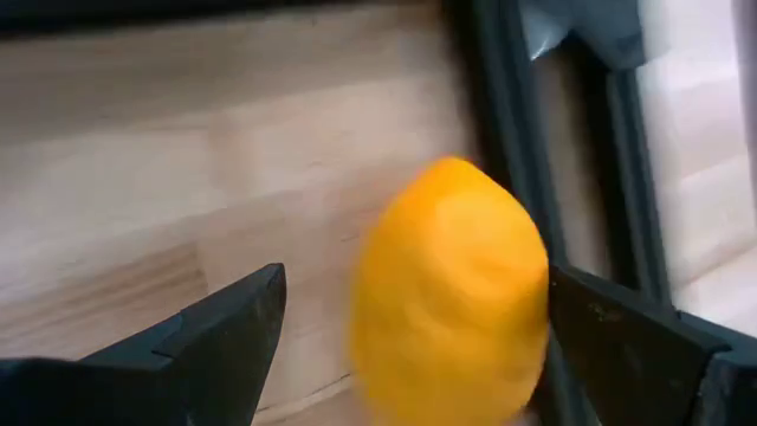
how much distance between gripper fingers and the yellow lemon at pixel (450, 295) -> Something like 1.7 centimeters.
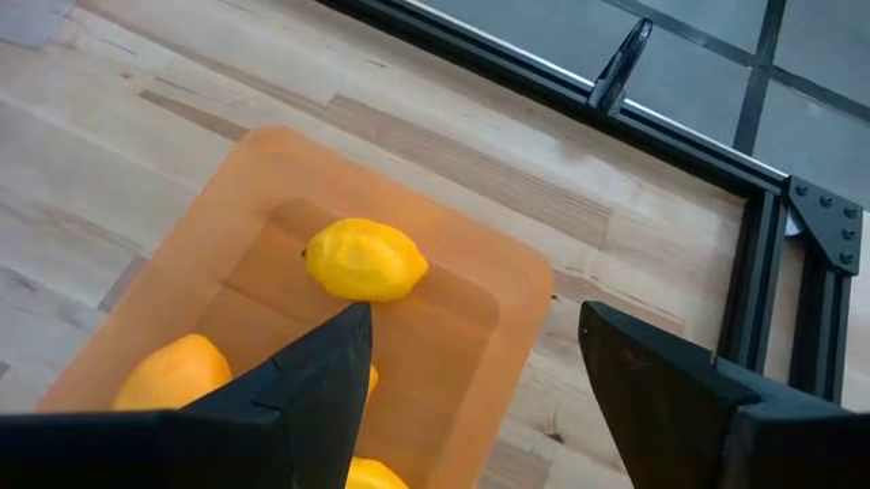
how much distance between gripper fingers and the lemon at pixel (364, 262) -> Something like 14.8 centimeters.
